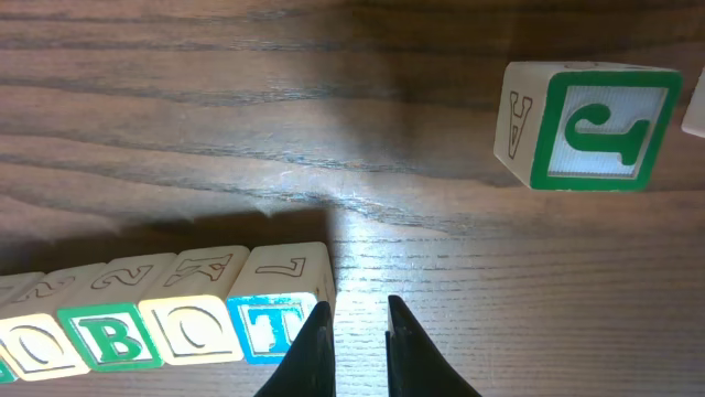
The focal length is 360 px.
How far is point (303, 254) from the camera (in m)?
0.133
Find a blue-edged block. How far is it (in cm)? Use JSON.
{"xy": [268, 315], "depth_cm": 11.7}
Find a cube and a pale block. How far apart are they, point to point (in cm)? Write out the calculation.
Cube: at (584, 117), depth ≈ 8.6 cm
Pale block: at (182, 304), depth ≈ 11.7 cm
Difference in the image plane ≈ 12.5 cm
Depth difference = 11.7 - 8.6 = 3.1 cm
Distance = √(difference in the image plane² + depth difference²) = √(12.5² + 3.1²) = 12.9 cm
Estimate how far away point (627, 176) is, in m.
0.091
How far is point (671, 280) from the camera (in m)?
0.138
